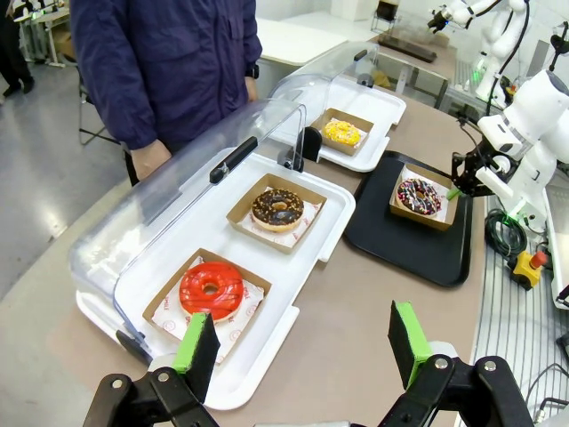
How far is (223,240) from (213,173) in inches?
8.11

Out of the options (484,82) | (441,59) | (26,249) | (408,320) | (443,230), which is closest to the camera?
(408,320)

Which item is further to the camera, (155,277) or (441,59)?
(441,59)

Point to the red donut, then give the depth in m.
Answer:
(212, 288), 0.451 m

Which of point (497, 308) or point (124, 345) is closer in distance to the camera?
point (124, 345)

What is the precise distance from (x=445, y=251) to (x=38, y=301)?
1.701m

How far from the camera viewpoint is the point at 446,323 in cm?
47.1

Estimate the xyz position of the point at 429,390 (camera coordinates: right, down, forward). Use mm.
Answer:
(42, 49, 77)

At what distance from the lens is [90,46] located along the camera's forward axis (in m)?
0.434

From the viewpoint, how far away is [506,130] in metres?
0.464

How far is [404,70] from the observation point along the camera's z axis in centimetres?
190.9

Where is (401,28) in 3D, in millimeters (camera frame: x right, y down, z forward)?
(974, -1583, 2237)

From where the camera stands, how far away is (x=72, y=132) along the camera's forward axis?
84.56 inches

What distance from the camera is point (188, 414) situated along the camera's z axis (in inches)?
2.94

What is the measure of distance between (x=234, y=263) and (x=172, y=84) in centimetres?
39.0

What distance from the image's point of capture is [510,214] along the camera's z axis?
2.784 ft

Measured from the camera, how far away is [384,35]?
2.015 metres

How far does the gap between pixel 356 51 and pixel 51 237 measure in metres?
1.764
